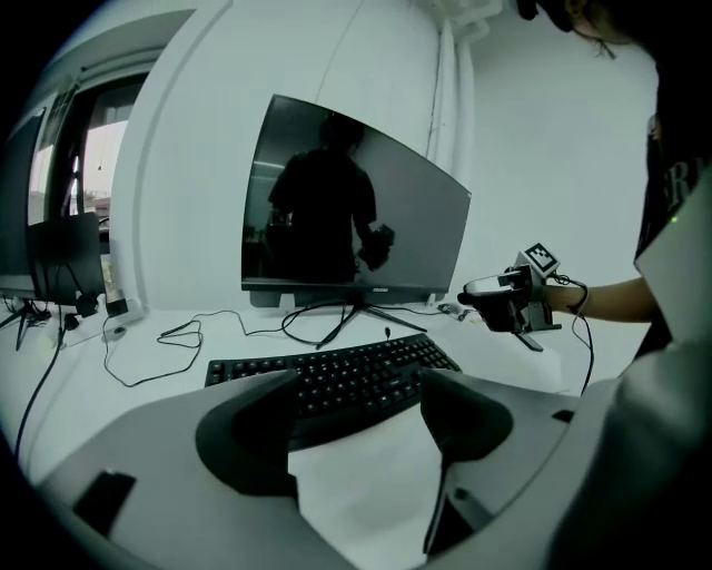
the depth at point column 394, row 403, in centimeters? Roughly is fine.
approximately 21 cm
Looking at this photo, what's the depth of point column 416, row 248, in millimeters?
approximately 434 mm
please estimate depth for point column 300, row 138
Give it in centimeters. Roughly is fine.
approximately 23 cm
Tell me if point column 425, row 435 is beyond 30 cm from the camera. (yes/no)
no
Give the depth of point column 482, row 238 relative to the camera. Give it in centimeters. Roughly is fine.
approximately 75 cm
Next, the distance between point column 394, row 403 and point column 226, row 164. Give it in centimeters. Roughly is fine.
approximately 65 cm
